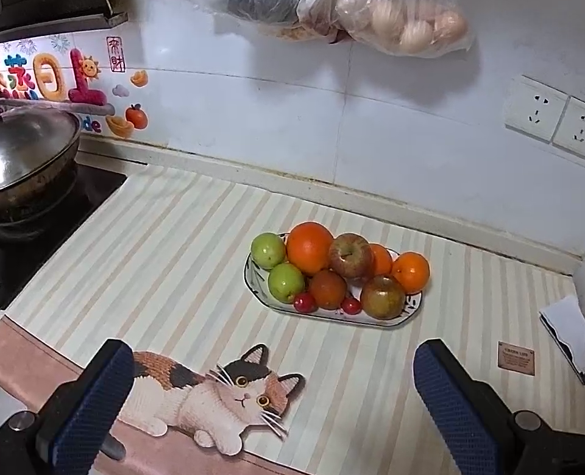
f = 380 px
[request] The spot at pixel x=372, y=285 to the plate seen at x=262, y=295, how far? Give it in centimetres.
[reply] 16.0
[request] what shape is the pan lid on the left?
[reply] The lid is round and slightly domed.
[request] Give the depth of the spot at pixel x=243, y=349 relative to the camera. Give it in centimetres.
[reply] 50.4
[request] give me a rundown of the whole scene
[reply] A striped tabletop sits against a pale wall, with a plate of mixed fruit near the middle and a cartoon cat printed near the front edge. A lidded pan rests on a black surface at the left, and bags hang at the top of the view. White sockets are on the wall at the right, and dark gripper fingers show at the bottom.
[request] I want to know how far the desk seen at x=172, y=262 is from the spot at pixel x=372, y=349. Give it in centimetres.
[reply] 35.2
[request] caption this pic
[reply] A robot gripper faces a kitchen-style counter holding a dish of assorted fruit, with a covered pan off to one side.
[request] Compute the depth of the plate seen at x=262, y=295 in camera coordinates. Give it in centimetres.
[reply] 54.4
